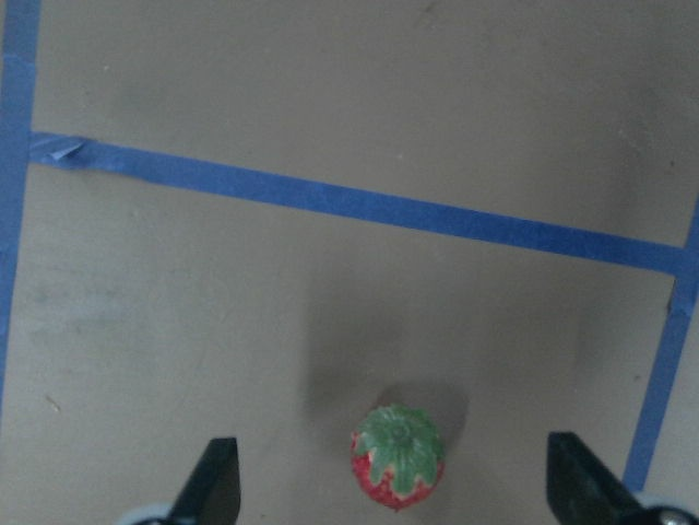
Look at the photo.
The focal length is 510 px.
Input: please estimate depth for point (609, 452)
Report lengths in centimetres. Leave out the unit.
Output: 19.4
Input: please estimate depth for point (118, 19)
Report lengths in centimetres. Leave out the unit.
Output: 15.7
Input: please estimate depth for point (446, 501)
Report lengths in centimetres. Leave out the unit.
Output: 19.1
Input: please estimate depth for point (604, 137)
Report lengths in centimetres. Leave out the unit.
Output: 17.6
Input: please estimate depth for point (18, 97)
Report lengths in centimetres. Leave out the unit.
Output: 15.8
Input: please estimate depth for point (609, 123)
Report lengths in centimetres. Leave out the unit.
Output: 17.5
